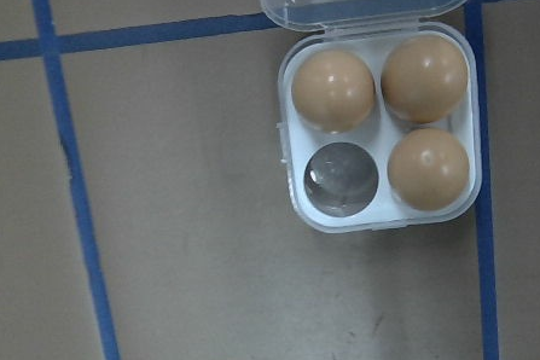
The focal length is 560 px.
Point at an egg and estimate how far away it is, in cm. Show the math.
Position in the image: (424, 77)
Edges: (382, 89), (466, 68)
Span in the image = √((466 − 382)² + (89 − 68)²) = 87 px
Physical span ≈ 4.1 cm
Distance = focal length × physical span ÷ span in the image = 560 × 4.1 ÷ 87 = 26.4 cm
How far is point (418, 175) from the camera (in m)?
0.272
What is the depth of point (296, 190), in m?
0.301
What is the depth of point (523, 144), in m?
0.327
